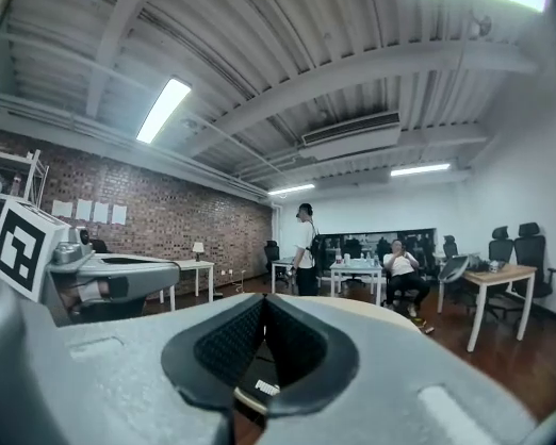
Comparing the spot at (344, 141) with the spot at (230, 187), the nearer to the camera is the spot at (344, 141).
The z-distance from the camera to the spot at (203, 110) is 1.84 meters.
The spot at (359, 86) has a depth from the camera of 1.51 meters.
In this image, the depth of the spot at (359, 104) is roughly 1.82 meters.
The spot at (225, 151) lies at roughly 2.92 meters from the camera.
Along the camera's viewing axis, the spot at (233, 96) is 1.67 meters out.
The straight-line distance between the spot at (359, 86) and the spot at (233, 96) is 1.62 meters.
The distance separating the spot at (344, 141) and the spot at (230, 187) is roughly 2.84 meters.
